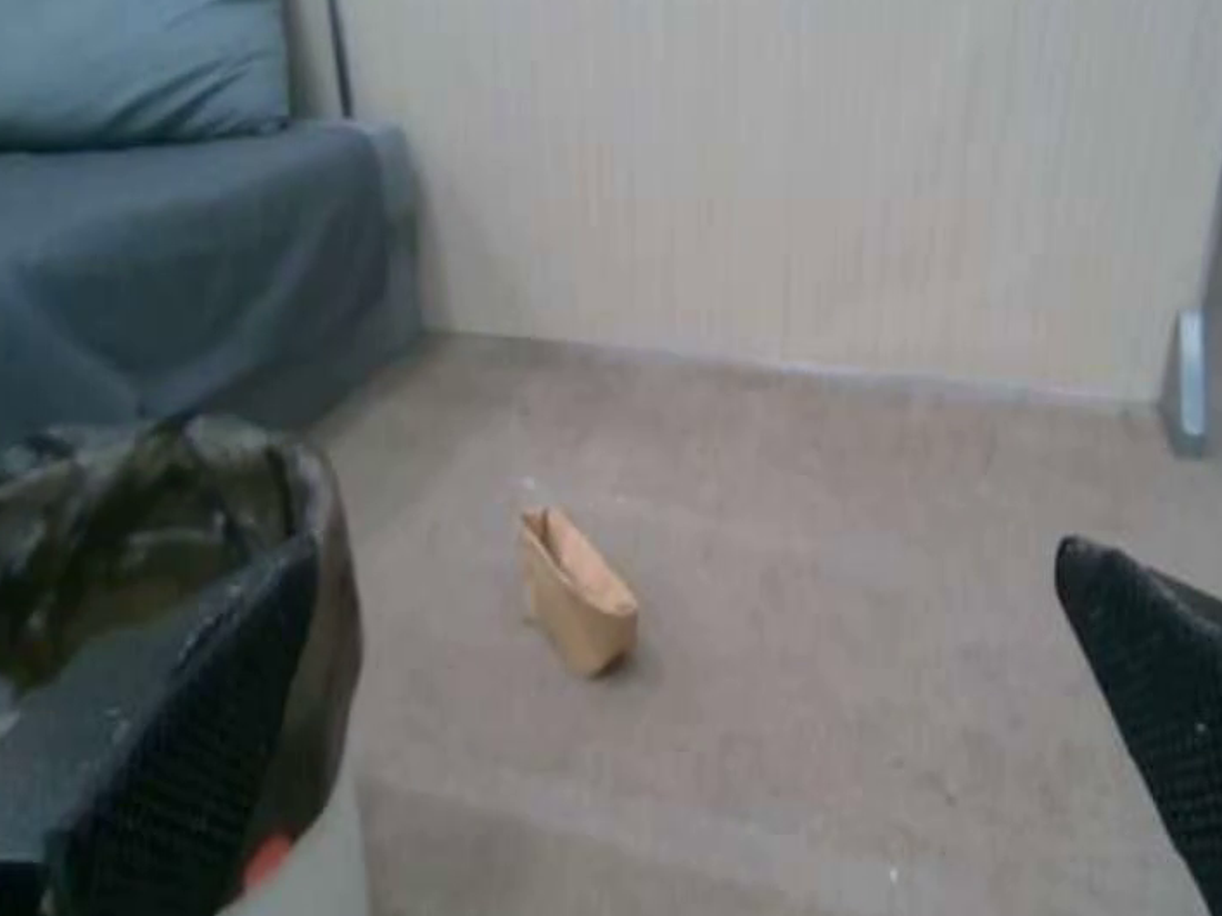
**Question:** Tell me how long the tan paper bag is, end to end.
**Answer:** 16.8 centimetres

